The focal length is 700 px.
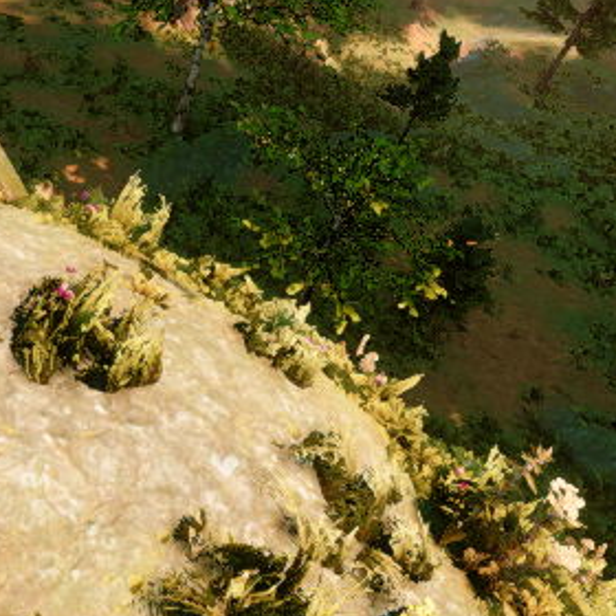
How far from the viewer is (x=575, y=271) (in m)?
20.0

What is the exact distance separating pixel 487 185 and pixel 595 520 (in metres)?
10.5

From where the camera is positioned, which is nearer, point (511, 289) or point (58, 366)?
point (58, 366)

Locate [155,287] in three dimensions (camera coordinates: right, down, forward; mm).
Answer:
(-862, -135, 3920)

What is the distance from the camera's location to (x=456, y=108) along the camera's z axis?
30766 mm

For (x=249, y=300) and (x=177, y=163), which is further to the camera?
(x=177, y=163)

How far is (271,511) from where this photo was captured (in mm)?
3331

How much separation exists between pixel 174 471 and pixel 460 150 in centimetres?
2194

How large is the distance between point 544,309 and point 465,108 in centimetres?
1490

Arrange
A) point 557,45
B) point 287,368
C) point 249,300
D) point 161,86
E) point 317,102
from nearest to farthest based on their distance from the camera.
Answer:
1. point 287,368
2. point 249,300
3. point 161,86
4. point 317,102
5. point 557,45

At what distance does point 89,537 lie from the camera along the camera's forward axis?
2713 millimetres

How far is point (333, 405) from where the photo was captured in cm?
450

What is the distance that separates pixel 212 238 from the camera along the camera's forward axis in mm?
16557

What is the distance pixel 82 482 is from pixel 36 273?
45.5 inches

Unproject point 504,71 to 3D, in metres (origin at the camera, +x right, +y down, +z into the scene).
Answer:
(9.39, -11.45, 33.27)

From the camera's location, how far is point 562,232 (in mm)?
20933

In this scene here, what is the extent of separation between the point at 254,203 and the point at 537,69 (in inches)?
927

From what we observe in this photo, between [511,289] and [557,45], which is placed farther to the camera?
[557,45]

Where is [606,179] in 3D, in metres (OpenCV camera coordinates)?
(9.86, -4.49, 24.25)

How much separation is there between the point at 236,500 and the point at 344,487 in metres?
0.78

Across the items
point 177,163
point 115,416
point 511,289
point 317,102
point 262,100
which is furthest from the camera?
point 317,102

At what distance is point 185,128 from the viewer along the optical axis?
59.3 ft

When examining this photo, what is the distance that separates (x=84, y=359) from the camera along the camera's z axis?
3.23 m
